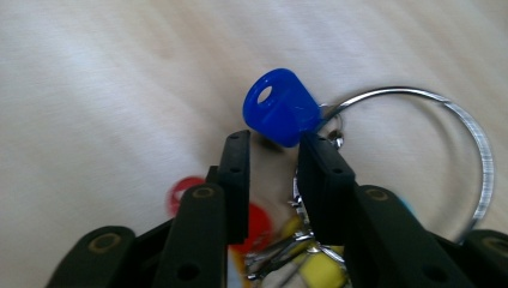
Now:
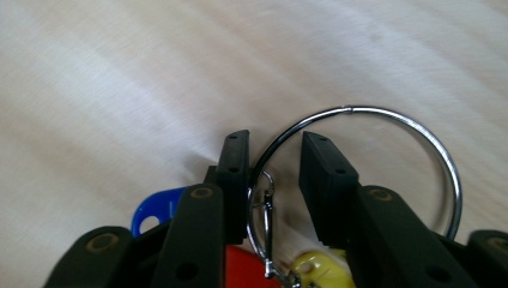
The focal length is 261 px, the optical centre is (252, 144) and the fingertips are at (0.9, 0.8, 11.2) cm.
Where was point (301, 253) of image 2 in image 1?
[290, 215]
